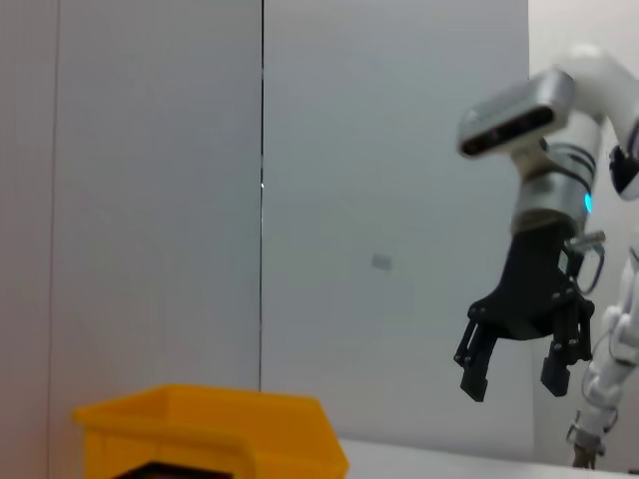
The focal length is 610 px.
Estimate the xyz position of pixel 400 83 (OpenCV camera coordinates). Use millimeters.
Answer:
(129, -234, 898)

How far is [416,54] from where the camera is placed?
89.6 centimetres

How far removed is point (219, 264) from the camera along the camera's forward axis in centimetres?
85.1

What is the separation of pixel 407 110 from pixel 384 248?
206 millimetres

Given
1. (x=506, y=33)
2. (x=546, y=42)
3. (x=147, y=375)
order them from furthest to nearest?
(x=546, y=42), (x=506, y=33), (x=147, y=375)

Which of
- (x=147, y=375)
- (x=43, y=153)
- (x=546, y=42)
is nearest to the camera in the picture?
(x=43, y=153)

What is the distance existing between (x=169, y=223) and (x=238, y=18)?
370 millimetres

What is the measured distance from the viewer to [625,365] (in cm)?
170.1

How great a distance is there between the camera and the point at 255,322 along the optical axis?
3.071 feet

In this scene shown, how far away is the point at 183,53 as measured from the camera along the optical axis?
2.634ft

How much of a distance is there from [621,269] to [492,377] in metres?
1.770

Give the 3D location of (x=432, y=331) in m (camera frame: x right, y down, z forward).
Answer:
(0.168, 0.126, 0.856)

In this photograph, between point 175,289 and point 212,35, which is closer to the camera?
point 175,289

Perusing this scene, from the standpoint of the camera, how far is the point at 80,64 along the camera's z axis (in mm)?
639

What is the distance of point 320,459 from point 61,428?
0.255 metres

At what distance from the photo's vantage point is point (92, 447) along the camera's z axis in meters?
0.550

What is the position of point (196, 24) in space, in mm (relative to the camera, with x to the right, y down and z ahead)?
(-159, -296, 833)

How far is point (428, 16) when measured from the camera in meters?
0.897

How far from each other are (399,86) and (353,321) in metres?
0.354

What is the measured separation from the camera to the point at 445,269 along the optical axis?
854mm

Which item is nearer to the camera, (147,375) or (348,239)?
(147,375)

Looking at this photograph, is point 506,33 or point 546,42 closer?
point 506,33

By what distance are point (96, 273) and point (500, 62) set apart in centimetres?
60.3
